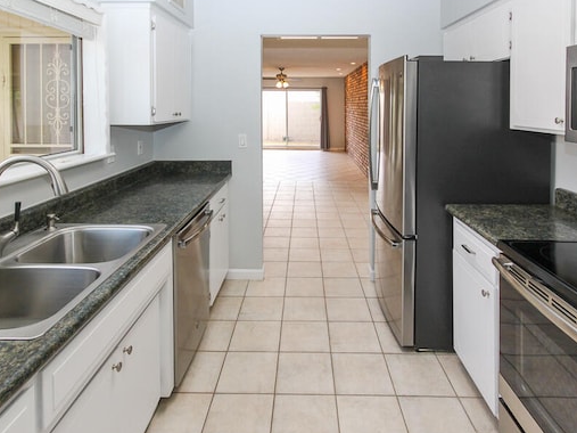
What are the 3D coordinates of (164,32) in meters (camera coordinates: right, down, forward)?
(-0.81, -1.21, 3.61)

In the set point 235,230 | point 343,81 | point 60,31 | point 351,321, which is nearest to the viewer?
point 60,31

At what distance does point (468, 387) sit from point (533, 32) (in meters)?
1.77

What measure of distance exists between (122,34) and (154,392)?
84.5 inches

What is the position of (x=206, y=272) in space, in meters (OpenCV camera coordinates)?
(-0.51, 0.35, 3.47)

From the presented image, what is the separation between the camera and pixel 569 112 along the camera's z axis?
217 cm

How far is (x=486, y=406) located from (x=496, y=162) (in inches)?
51.3

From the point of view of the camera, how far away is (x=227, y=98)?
14.9 feet

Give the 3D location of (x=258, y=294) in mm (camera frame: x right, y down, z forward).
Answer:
(-236, 618, 4402)

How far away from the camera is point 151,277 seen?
221cm

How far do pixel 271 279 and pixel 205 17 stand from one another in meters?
2.24

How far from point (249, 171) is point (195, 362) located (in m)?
1.95

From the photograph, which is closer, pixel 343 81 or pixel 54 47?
pixel 54 47

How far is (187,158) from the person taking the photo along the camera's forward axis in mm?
4615

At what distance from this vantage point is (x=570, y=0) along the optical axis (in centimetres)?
231

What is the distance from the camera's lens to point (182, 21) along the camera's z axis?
161 inches

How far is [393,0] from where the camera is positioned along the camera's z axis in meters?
4.40

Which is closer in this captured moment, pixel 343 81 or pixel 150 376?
pixel 150 376

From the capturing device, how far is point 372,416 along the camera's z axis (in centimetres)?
259

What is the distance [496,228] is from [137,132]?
8.75ft

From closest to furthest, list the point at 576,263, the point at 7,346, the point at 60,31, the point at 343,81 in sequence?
the point at 7,346 → the point at 576,263 → the point at 60,31 → the point at 343,81

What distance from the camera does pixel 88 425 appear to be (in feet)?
5.06

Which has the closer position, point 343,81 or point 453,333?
point 453,333
